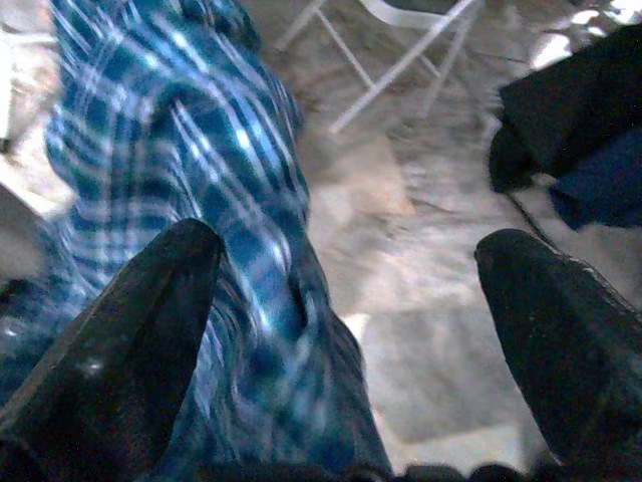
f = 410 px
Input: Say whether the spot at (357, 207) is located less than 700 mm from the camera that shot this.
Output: Nope.
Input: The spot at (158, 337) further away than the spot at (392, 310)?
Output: Nope.
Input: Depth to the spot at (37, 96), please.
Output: 978 mm.
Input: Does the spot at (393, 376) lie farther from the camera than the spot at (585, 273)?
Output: Yep.
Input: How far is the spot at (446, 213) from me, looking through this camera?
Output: 1169 mm.
